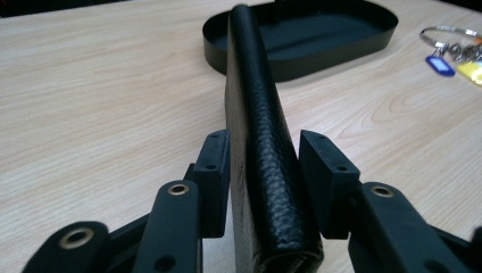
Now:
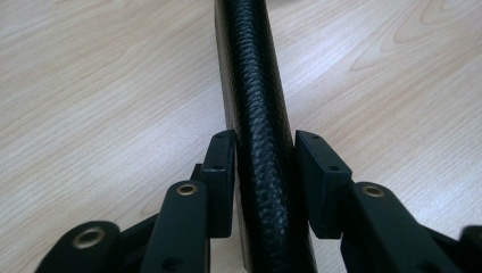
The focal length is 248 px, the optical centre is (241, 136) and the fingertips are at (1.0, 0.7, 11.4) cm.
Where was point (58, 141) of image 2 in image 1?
[60, 172]
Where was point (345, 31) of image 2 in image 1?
[331, 111]
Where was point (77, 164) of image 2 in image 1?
[73, 194]
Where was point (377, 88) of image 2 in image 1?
[363, 152]
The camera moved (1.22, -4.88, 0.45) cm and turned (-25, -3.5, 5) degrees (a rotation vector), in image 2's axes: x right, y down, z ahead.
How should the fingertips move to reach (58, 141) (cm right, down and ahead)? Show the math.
In image 1: (60, 172)
Lens distortion: small
Without the rotation = (60, 172) rotated by (25, 3.5, -5) degrees = (78, 77)
Parallax in y = 77 - 141 = -64 px
Pixels from centre = 77 - 136 = -59 px
Depth = (focal length * move down - pixels from centre * move ahead) / parallax = (248 * (-4.88) - (-59) * 0.45) / (-64) = (-1210.24 - (-26.55)) / (-64) = -1183.69 / (-64) = 18.5 cm
Right of the camera = (x - centre x) * depth / focal length = (58 - 241) * 18.5 / 248 = -13.7 cm
Down from the camera = (y - centre y) * depth / focal length = (141 - 136) * 18.5 / 248 = 0.4 cm
From the fingertips = (right, down, depth) - fingertips = (-13.7, 0.4, 18.5) - (1.0, 0.7, 11.4) = (-14.7, -0.3, 7.1) cm
Between the fingers? no
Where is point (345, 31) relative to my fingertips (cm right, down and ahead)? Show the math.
In image 1: (331, 111)
Lens distortion: small
Without the rotation = (331, 111) rotated by (25, 3.5, -5) degrees = (357, -25)
Parallax in y = -25 - 31 = -56 px
Pixels from centre = -25 - 136 = -161 px
Depth = (focal length * move down - pixels from centre * move ahead) / parallax = (248 * (-4.88) - (-161) * 0.45) / (-56) = (-1210.24 - (-72.45)) / (-56) = -1137.79 / (-56) = 20.3 cm
Right of the camera: about 8.6 cm
Down from the camera: about -8.8 cm
From the fingertips = (right, down, depth) - fingertips = (8.6, -8.8, 20.3) - (1.0, 0.7, 11.4) = (7.6, -9.5, 8.9) cm
Between the fingers? no
